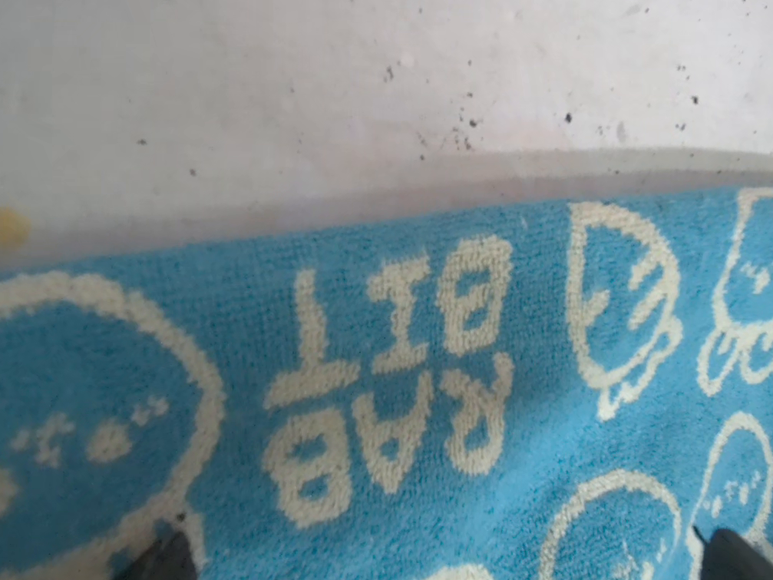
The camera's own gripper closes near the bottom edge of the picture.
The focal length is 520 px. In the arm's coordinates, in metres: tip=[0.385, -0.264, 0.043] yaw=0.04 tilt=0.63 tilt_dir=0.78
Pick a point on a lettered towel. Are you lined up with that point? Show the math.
Lettered towel: pixel (436, 422)
Spot straight below the gripper: (400, 515)
Offset right in the picture: about 0.009 m
Offset up in the picture: about 0.018 m
Picture right, in the arm's axes = (cos(yaw), sin(yaw)) = (cos(0.04), sin(0.04)) = (0.999, 0.040)
Picture up, in the arm's axes = (-sin(yaw), cos(yaw)) = (-0.040, 0.999)
Move = offset right * picture right + offset up * picture up = 0.009 * (0.999, 0.040) + 0.018 * (-0.040, 0.999) = (0.008, 0.018) m
Target = tip + move = (0.385, -0.264) + (0.008, 0.018) = (0.393, -0.246) m
Distance to move = sqrt(0.008^2 + 0.018^2) = 0.01970 m
Lined up (within 0.02 m)? 0.01970 < 0.02, so yes
